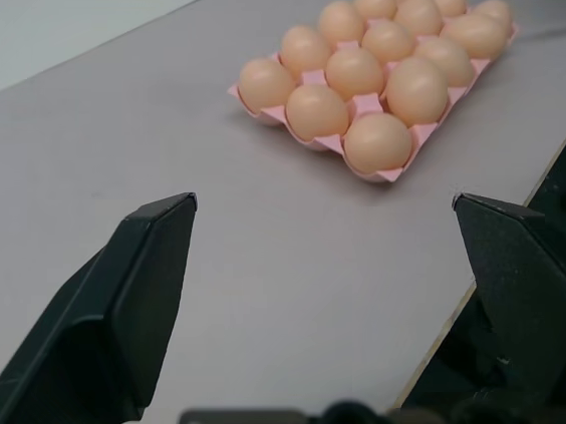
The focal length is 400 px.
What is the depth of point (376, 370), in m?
0.187
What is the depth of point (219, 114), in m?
0.301
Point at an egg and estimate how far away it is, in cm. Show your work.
Position in the image: (378, 142)
Edge pixels: (345, 149), (411, 135)
Span in pixels = sqrt((411 - 345)^2 + (149 - 135)^2) = 67 px
Physical span ≈ 4.1 cm
Depth = focal length * physical span / span in pixels = 400 * 4.1 / 67 = 24.5 cm
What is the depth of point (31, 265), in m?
0.222
